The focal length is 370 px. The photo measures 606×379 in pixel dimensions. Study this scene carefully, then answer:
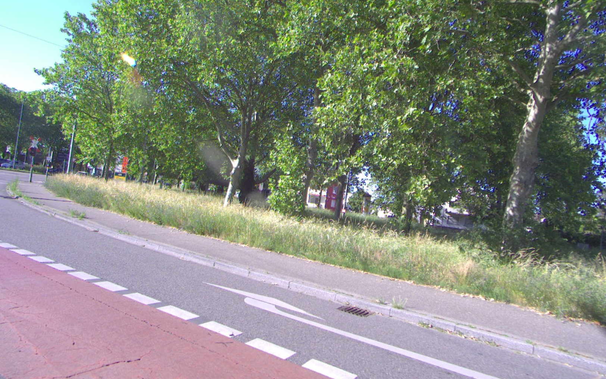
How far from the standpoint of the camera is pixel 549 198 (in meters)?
38.4

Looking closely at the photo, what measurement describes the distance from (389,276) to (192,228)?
6.82 meters

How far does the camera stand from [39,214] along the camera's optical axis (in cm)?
1322

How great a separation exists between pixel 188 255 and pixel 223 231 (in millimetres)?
3084

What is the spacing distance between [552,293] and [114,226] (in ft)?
39.4

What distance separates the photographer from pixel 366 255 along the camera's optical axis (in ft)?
32.8

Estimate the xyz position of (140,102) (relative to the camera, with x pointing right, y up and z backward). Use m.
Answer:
(-10.06, 5.13, -23.01)

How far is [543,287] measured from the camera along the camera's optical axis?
7.27 m

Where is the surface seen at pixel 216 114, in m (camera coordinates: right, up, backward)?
(-5.93, 4.90, -25.47)

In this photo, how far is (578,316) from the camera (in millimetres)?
6670

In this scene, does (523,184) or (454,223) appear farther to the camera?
(454,223)

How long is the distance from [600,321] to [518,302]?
4.15ft

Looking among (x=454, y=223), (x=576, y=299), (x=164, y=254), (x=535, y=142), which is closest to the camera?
(x=576, y=299)

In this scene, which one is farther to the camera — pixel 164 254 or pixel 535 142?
pixel 535 142

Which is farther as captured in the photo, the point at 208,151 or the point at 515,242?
the point at 208,151

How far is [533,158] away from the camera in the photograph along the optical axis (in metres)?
11.2

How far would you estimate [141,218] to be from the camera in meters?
14.2

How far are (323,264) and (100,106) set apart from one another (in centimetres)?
2810

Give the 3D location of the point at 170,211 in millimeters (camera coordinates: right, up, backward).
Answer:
(-4809, -785, -13256)

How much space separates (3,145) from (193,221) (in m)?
83.9

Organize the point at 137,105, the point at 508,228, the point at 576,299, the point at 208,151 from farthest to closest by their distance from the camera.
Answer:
the point at 208,151
the point at 137,105
the point at 508,228
the point at 576,299

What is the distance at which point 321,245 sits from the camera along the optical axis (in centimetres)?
960

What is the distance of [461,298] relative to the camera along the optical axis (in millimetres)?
7213
